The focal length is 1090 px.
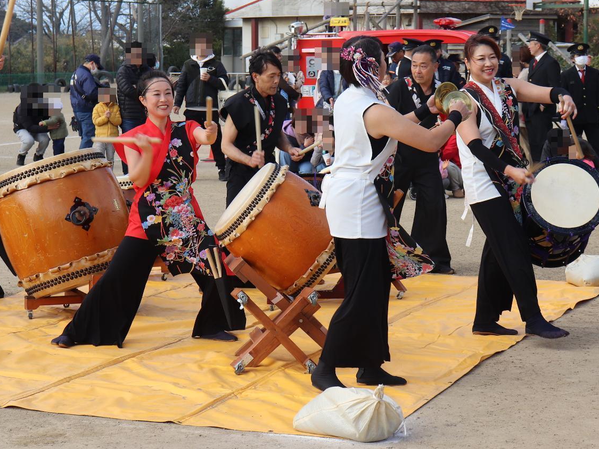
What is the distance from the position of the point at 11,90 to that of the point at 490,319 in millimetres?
29336

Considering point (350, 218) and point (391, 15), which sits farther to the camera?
point (391, 15)

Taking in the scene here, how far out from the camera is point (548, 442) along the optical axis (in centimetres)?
446

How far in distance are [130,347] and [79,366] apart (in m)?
0.48

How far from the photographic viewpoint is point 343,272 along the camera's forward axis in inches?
205

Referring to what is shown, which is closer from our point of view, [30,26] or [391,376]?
[391,376]

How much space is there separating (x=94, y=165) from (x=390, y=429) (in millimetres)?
2852

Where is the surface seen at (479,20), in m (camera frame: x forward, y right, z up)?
(29.30, 4.82, 5.47)

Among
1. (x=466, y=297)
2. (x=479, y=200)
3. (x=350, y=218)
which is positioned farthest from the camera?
(x=466, y=297)

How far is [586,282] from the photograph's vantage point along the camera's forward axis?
7.67 meters

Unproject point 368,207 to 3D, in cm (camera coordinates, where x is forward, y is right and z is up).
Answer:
(504, 32, 8)

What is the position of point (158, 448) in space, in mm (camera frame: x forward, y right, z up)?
(4445, -573, -910)

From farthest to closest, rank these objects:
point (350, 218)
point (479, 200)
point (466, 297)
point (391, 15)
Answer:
point (391, 15) > point (466, 297) > point (479, 200) > point (350, 218)

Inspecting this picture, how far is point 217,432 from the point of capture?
15.4 feet

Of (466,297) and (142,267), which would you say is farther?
(466,297)

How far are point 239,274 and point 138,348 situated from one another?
3.32 feet

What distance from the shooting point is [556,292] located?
748cm

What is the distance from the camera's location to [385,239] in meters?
5.12

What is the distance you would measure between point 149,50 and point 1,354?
2922cm

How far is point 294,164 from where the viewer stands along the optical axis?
364 inches

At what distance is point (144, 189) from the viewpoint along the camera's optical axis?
19.1 feet

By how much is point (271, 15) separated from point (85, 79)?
59.5 feet

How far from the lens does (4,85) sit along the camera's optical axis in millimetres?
32994
